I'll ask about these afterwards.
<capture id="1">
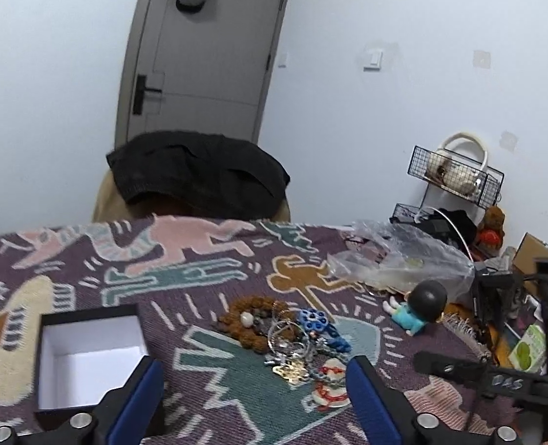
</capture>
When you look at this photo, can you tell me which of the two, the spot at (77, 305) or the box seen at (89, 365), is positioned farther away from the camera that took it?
The spot at (77, 305)

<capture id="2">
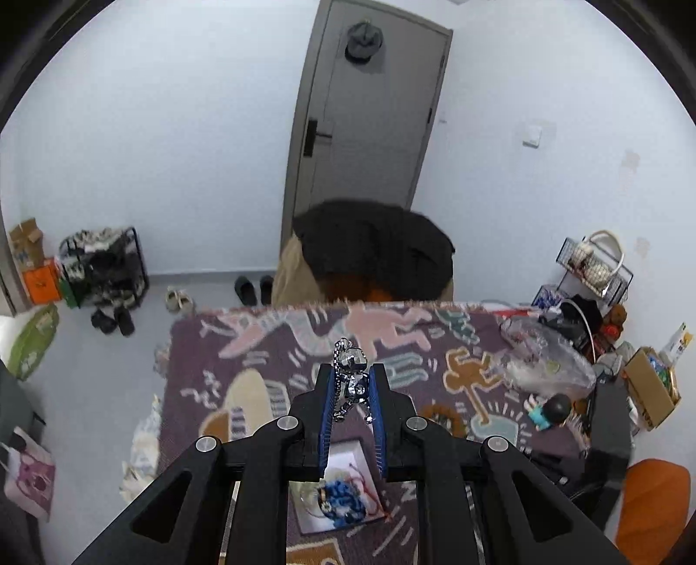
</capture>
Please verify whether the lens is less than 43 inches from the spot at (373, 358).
Yes

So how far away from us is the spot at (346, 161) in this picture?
~58.3 inches

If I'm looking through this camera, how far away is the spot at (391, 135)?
~56.6 inches

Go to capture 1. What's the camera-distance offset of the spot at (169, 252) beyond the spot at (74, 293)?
~6.0 inches

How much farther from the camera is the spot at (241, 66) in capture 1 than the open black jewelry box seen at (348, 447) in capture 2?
52.8 inches

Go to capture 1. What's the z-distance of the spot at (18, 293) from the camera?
~11.5 inches

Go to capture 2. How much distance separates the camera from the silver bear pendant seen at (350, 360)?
~4.7 inches

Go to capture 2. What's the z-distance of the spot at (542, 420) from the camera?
~15.4 inches

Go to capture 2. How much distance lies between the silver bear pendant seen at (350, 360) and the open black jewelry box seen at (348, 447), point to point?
~10.2 inches

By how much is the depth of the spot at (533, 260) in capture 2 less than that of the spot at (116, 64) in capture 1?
14.8 inches

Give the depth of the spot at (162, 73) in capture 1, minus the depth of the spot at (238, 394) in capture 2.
41.8 inches

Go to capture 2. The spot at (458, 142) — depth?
~49.0 inches

